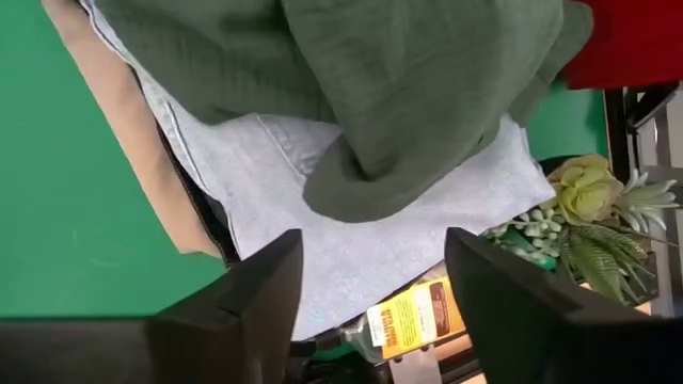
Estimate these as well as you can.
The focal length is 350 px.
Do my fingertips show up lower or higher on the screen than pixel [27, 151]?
Lower.
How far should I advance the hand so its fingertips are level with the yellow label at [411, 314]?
15.8 centimetres.
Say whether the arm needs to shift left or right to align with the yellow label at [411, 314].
Right.
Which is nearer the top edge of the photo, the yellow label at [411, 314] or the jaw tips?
The jaw tips.
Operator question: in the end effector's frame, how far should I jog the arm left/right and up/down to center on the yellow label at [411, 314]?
5.3 centimetres to the right / 15.7 centimetres down.
